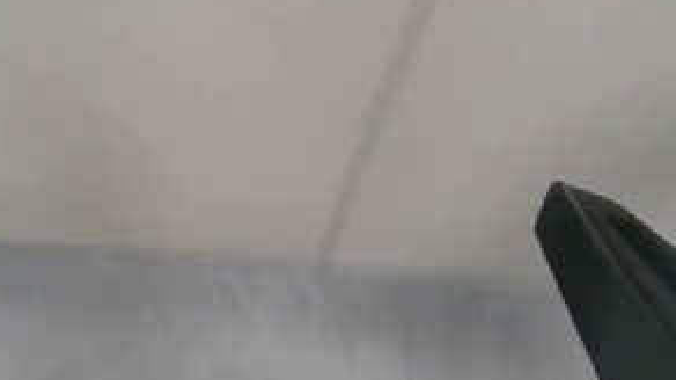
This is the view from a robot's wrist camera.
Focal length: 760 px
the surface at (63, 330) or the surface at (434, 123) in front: The surface at (434, 123)
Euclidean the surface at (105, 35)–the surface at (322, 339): 49 centimeters
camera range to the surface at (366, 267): 79 centimeters
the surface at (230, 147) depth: 59 centimeters
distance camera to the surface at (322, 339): 87 centimeters
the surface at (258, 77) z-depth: 52 centimeters
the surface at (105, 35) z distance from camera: 48 centimeters
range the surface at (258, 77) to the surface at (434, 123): 14 centimeters
